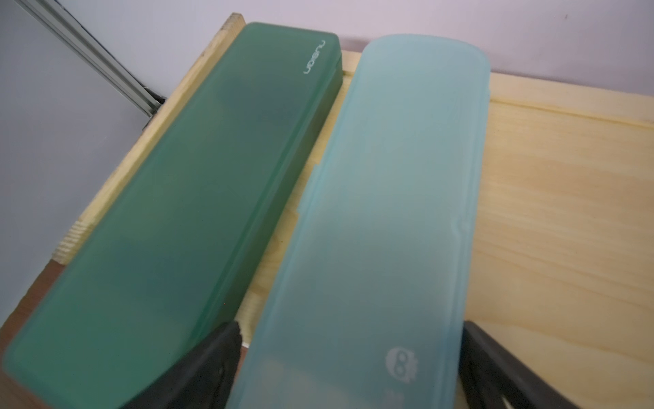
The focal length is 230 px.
1. Ranking pixel (121, 16) and pixel (264, 315) by distance from the camera, which comes out farther?
pixel (121, 16)
2. nearer the camera? pixel (550, 253) or pixel (391, 324)
pixel (391, 324)
3. Looking at this photo, what's the depth of pixel (240, 324) in cm?
10.7
4. How far is pixel (188, 184) from where the picture was taken in cm?
11.9
5. Work out how far pixel (208, 259) is from the camera's viewpoint. (Unit: cm)
10.1
6. Tell me the distance between pixel (391, 324) and pixel (240, 324). (Unit: cm)
6.9
